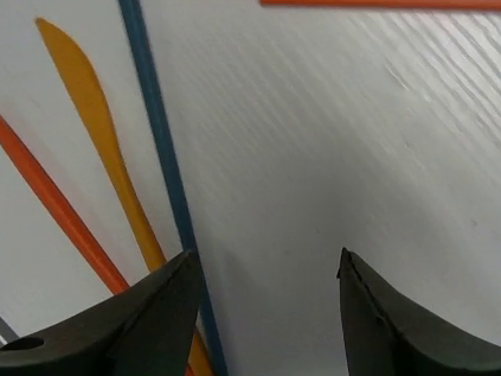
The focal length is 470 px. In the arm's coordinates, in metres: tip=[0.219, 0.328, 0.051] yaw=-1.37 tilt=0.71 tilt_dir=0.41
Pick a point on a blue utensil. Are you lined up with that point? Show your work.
Blue utensil: pixel (169, 173)
Spot straight below the gripper: (289, 233)
Error right in the picture ≈ -0.049 m
Error up in the picture ≈ 0.022 m
Picture right, in the arm's axes = (cos(yaw), sin(yaw)) = (cos(-1.37), sin(-1.37)) = (0.199, -0.980)
Picture up, in the arm's axes = (-sin(yaw), cos(yaw)) = (0.980, 0.199)
Move = error right · picture right + error up · picture up = -0.049 · (0.199, -0.980) + 0.022 · (0.980, 0.199) = (0.012, 0.052) m
Goal = tip + move = (0.219, 0.328) + (0.012, 0.052) = (0.231, 0.380) m
Length of the move = √(0.012² + 0.052²) = 0.053 m
Lined up (within 0.02 m)? 0.053 ≥ 0.02, so no
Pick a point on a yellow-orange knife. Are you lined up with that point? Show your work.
Yellow-orange knife: pixel (104, 144)
Spot straight below the gripper: (289, 233)
Error right in the picture ≈ -0.077 m
Error up in the picture ≈ 0.034 m
Picture right, in the arm's axes = (cos(yaw), sin(yaw)) = (cos(-1.37), sin(-1.37)) = (0.199, -0.980)
Picture up, in the arm's axes = (-sin(yaw), cos(yaw)) = (0.980, 0.199)
Move = error right · picture right + error up · picture up = -0.077 · (0.199, -0.980) + 0.034 · (0.980, 0.199) = (0.018, 0.082) m
Goal = tip + move = (0.219, 0.328) + (0.018, 0.082) = (0.237, 0.410) m
Length of the move = √(0.018² + 0.082²) = 0.084 m
Lined up (within 0.02 m)? 0.084 ≥ 0.02, so no
